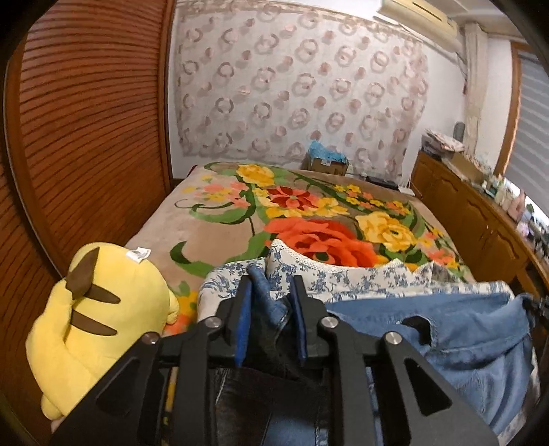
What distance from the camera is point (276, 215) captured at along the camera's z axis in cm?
83.5

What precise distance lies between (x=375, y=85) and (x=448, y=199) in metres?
1.14

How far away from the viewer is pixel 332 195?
103.3 centimetres

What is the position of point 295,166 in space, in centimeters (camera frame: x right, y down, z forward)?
(21.1, -55.7, 186.6)

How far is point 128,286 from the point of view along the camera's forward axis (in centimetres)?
28.5

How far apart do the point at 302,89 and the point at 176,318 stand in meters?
1.74

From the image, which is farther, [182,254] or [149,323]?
[182,254]

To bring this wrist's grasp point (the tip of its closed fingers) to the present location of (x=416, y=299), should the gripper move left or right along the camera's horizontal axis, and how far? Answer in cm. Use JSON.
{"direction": "right", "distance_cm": 18.8}

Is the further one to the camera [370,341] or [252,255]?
[252,255]

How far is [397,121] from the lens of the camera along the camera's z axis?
1.48 metres

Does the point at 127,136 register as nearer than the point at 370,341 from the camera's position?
No

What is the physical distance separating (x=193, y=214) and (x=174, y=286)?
0.30m

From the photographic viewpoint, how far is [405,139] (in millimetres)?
1559

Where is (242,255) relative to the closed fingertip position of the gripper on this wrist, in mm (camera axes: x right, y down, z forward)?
(-88, 44, 474)

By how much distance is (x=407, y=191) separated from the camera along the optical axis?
5.944 feet

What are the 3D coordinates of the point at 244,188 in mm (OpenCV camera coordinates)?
(-130, -183, 962)

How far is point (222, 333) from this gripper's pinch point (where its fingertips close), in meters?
0.06

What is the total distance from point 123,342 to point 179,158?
74.48 inches

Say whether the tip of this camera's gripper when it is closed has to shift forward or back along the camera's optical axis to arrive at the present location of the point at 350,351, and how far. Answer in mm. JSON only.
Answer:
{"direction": "back", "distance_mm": 71}

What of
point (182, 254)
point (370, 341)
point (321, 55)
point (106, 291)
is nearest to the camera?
point (370, 341)

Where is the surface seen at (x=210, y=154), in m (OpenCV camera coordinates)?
(-0.570, -0.671, 1.790)

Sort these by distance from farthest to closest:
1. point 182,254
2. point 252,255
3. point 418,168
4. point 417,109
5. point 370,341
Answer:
1. point 418,168
2. point 417,109
3. point 252,255
4. point 182,254
5. point 370,341

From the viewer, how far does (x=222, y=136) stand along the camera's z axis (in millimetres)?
1690

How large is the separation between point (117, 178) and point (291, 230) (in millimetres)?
647

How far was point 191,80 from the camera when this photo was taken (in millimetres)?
1356

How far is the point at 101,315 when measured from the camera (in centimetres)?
23.2

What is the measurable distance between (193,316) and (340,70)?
188.5 centimetres
